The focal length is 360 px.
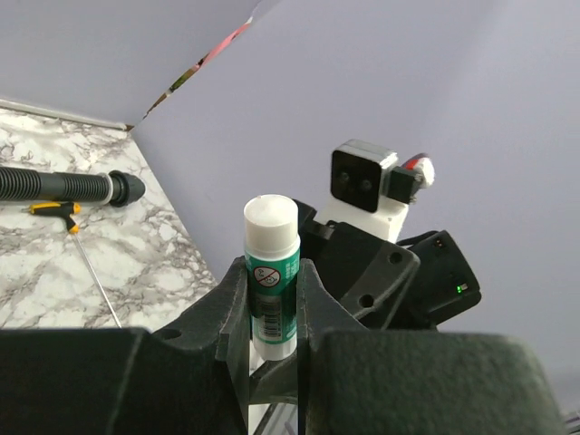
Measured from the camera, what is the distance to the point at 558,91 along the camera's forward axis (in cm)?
62.6

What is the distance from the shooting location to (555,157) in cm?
63.9

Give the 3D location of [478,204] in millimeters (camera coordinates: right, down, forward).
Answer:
(362, -34, 688)

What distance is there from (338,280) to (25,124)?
65.6 cm

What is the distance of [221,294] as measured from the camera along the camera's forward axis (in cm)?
10.0

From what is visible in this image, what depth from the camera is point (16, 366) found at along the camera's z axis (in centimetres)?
3.2

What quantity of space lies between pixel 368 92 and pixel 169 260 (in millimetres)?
538

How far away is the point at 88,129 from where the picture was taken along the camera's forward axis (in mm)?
741

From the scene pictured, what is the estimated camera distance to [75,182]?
22.39 inches

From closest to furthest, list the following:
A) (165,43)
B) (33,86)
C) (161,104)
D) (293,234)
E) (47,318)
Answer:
(293,234) → (47,318) → (33,86) → (165,43) → (161,104)

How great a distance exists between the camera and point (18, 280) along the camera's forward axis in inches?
17.96

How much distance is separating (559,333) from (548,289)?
0.088 m

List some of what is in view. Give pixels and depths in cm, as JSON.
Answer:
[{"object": "yellow-black handle", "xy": [56, 208], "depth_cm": 55.0}, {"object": "green-and-white glue stick", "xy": [270, 230], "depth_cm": 11.2}, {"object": "black ribbed tube", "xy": [54, 186], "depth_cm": 53.6}]

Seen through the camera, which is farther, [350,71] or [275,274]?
[350,71]

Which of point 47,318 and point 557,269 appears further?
point 557,269

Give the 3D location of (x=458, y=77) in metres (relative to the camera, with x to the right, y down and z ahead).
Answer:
(0.315, -0.276, 0.673)

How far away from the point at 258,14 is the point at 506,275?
0.758 m

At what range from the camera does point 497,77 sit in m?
0.653
